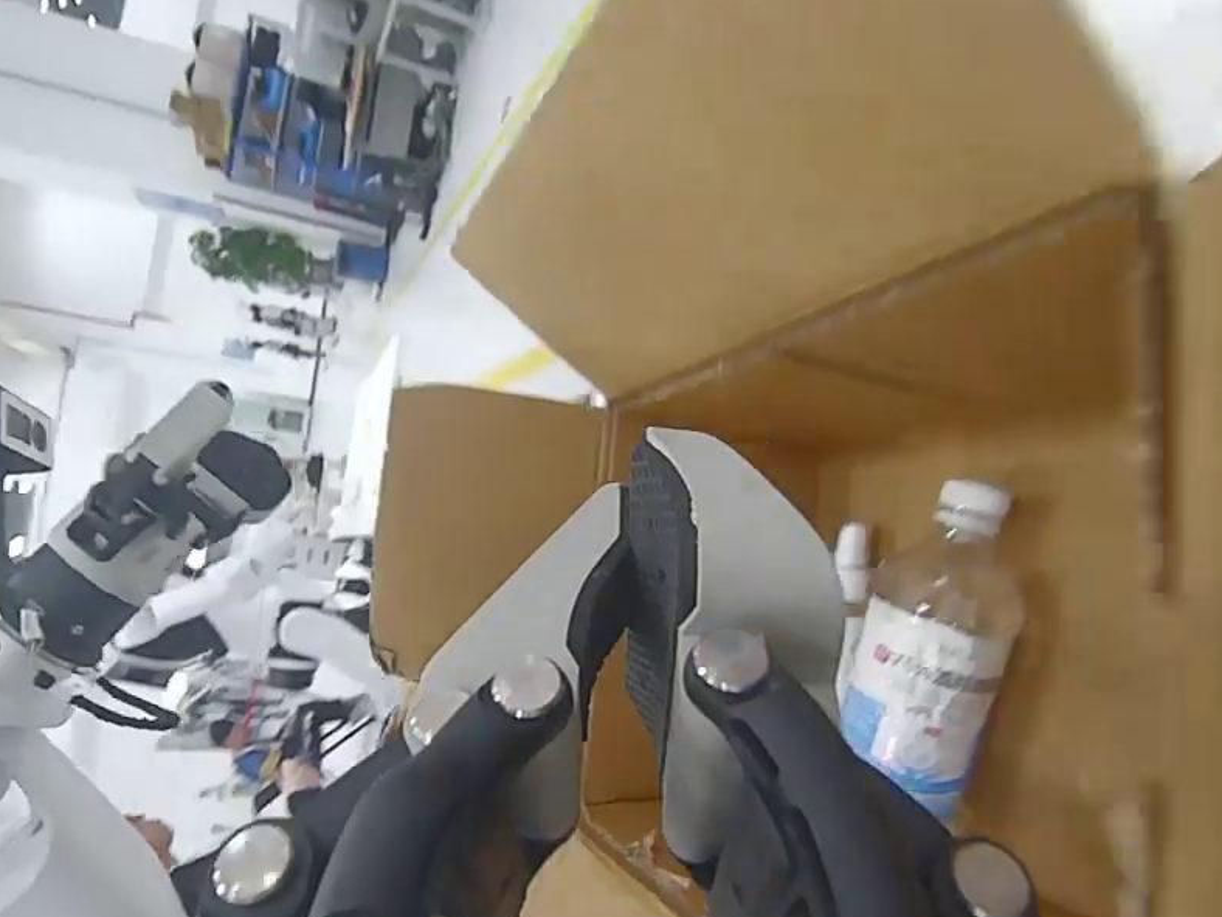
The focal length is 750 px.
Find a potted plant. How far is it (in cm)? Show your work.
Location: (251, 252)
Opposite edges: (191, 259), (329, 259)
Size in pixels = 329 - 191 = 138 px
Physical size: about 108.4 cm
Depth = focal length * physical size / size in pixels = 750 * 108.4 / 138 = 589.1 cm
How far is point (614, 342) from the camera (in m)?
0.367
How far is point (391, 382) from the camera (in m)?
2.151
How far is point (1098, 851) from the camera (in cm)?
29.7
